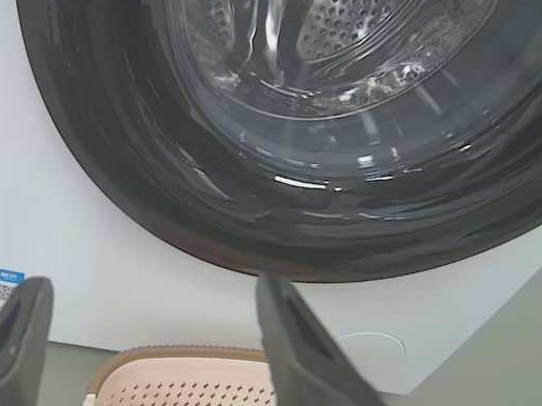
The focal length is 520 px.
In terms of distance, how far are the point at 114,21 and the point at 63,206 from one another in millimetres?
179

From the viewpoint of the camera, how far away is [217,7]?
1.290 ft

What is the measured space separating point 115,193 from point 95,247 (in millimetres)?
90

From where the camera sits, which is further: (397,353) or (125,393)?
(397,353)

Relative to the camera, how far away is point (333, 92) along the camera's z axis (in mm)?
464

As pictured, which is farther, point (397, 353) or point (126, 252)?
point (397, 353)

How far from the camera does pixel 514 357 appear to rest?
887 millimetres

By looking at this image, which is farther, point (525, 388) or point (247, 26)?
point (525, 388)

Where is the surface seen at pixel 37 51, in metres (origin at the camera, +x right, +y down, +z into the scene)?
(-0.159, -0.106, 0.332)

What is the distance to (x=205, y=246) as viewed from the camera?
46.7 cm

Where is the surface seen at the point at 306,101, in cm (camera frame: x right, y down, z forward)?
(2.8, -8.7, 46.0)

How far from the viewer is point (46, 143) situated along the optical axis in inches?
15.62

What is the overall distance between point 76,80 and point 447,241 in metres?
0.346

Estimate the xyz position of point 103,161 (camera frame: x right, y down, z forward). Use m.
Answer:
(-0.132, -0.034, 0.396)

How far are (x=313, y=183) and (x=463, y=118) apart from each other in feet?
0.429

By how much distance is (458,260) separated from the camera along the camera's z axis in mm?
508

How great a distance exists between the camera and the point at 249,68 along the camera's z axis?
43.0 cm

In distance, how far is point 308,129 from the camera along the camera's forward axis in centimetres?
46.6

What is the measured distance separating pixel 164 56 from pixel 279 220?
175mm

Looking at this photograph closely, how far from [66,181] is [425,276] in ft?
1.216

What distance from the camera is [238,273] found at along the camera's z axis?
0.523 meters
